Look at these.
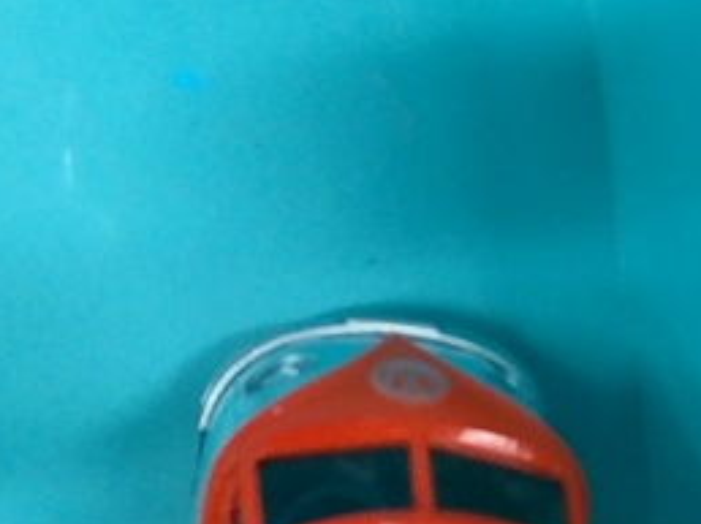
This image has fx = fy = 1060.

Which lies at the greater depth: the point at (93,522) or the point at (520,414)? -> The point at (93,522).
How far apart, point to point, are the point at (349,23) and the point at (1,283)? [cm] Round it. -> 6 cm.
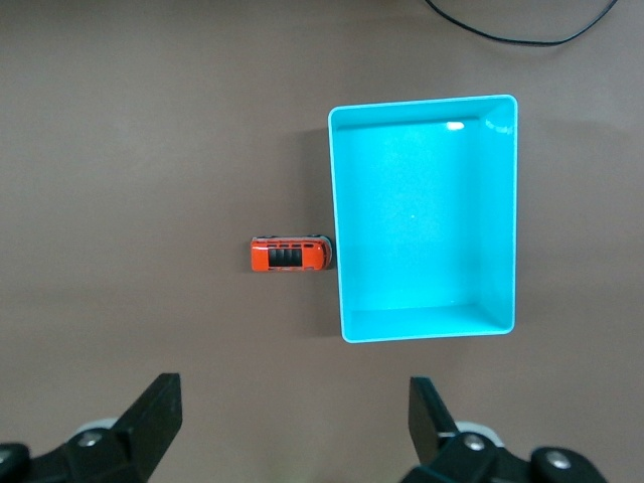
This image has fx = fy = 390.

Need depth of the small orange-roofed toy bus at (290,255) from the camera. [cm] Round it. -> 58 cm.
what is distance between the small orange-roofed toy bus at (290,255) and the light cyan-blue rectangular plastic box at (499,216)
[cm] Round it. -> 30 cm.
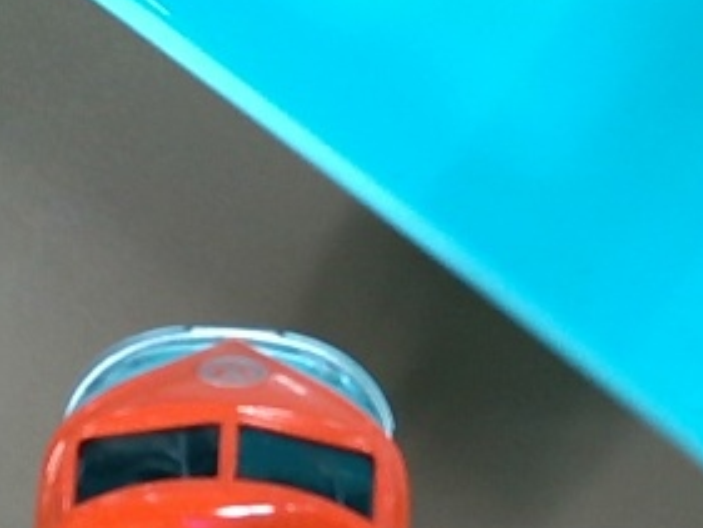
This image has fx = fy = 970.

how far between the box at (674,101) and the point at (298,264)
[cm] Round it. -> 12 cm.
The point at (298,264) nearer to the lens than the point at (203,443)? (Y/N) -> N.
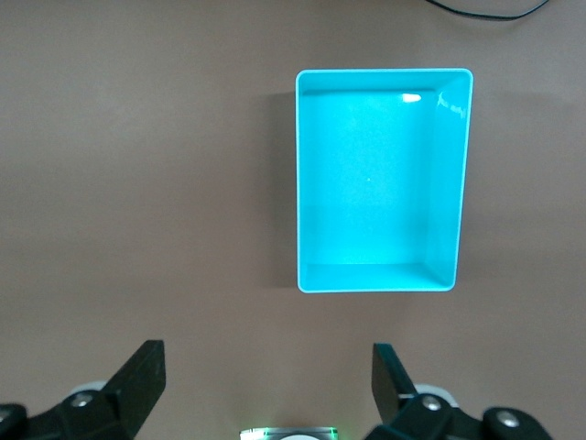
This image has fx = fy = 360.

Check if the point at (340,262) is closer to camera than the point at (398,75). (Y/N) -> N.
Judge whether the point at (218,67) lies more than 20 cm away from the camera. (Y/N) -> Y.
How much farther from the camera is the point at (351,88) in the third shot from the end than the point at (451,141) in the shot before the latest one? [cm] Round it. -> 31 cm.
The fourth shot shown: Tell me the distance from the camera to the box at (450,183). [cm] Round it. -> 54 cm.
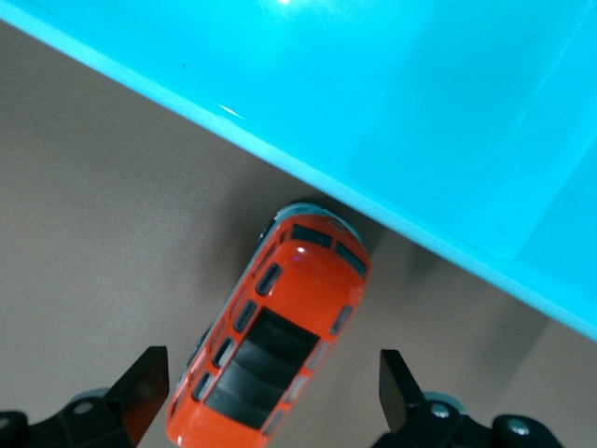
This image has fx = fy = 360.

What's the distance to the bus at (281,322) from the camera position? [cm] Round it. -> 14 cm.
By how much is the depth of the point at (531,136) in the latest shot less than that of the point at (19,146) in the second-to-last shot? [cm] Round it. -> 40 cm.
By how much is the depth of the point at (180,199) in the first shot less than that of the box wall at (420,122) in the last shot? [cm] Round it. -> 3 cm.
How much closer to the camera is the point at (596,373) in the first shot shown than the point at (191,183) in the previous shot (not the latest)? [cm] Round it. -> 44 cm.
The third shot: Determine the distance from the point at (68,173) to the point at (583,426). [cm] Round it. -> 17 cm.
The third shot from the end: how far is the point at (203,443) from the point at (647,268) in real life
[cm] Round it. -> 20 cm.
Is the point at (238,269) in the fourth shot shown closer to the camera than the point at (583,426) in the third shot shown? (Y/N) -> N.
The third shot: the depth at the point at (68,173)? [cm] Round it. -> 27 cm.
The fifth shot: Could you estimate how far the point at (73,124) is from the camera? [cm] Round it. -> 18 cm.
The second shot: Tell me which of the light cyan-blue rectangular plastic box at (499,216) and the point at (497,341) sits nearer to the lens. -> The light cyan-blue rectangular plastic box at (499,216).
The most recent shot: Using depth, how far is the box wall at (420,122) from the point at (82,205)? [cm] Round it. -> 18 cm.
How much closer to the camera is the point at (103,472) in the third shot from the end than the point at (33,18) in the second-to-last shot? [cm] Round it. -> 44 cm.
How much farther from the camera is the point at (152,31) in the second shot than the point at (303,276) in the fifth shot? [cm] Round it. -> 44 cm.
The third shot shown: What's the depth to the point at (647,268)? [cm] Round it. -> 29 cm.
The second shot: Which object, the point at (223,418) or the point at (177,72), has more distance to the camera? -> The point at (223,418).
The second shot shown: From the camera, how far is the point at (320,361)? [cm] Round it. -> 66 cm.
